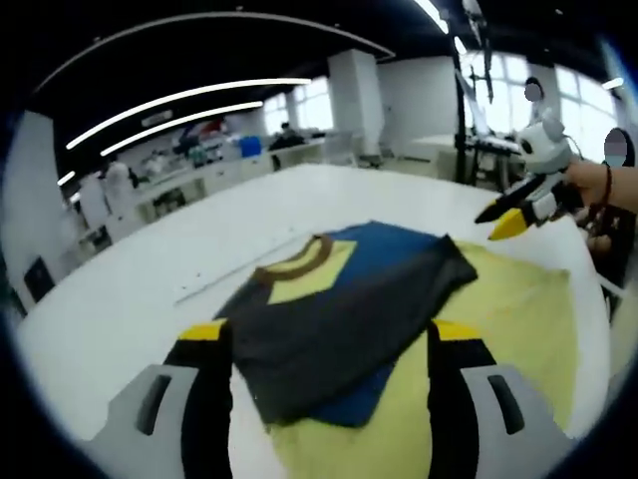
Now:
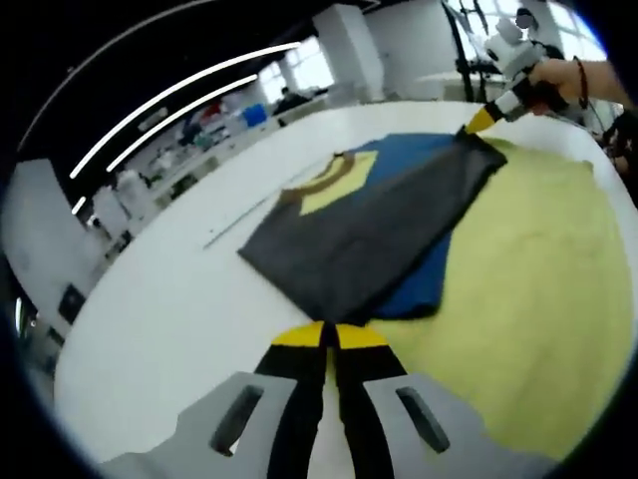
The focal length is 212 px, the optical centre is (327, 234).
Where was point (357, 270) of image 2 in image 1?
[309, 380]
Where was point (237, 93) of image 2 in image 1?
[240, 115]
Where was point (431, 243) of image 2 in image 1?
[376, 367]
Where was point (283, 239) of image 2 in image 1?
[249, 327]
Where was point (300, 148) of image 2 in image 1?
[283, 209]
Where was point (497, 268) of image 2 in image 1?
hidden
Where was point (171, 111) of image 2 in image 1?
[176, 115]
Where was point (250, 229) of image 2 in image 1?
[221, 299]
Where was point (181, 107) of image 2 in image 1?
[186, 115]
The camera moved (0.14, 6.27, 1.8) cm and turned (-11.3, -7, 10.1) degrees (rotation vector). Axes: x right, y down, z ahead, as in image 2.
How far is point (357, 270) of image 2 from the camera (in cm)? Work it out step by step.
Match in image 1: (309, 380)
Lens distortion: too large to triangulate
Estimated depth ≈ 14.6 cm
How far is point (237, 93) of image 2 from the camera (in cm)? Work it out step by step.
Match in image 1: (240, 115)
Lens distortion: too large to triangulate
Estimated depth ≈ 479.8 cm
